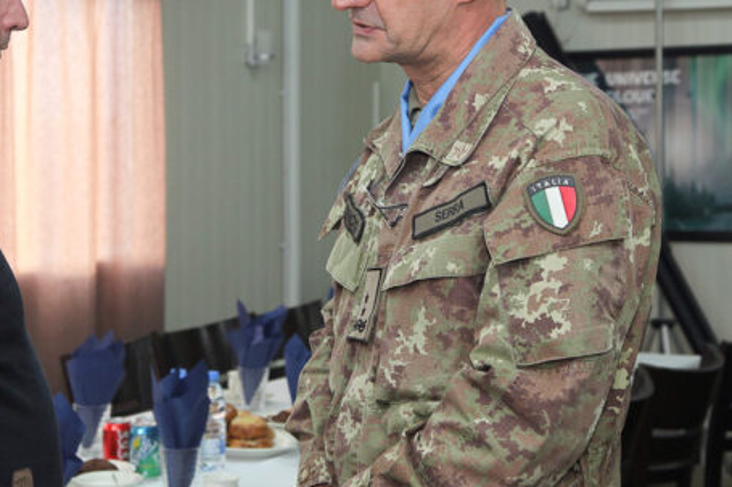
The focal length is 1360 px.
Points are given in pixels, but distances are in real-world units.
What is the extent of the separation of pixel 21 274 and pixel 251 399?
1.81m

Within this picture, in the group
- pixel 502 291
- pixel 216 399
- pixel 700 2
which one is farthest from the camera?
pixel 700 2

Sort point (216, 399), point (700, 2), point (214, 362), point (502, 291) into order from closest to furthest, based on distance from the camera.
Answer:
point (502, 291) → point (216, 399) → point (214, 362) → point (700, 2)

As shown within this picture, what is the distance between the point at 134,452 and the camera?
303 cm

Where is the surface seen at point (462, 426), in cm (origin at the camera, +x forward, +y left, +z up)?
(167, -12, -22)

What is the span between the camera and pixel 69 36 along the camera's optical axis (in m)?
5.49

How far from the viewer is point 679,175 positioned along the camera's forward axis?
7.04 m

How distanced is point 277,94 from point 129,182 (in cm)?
138

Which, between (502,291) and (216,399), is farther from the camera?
(216,399)

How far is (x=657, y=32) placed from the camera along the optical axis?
22.8ft

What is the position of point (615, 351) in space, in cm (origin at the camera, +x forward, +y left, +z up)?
(169, -30, -13)

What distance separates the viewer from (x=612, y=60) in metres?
7.16

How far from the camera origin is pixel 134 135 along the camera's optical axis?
230 inches

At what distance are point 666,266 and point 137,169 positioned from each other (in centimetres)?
272

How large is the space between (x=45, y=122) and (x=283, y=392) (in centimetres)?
186

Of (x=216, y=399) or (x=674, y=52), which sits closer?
(x=216, y=399)

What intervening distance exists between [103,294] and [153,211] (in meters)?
0.44

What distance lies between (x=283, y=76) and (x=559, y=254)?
18.0ft

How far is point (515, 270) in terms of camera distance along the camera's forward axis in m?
1.68

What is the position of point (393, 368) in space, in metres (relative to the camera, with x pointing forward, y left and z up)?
(1.79, -0.04, -0.16)

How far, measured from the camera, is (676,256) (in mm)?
7089

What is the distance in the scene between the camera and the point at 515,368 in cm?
166

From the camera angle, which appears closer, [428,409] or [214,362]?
[428,409]
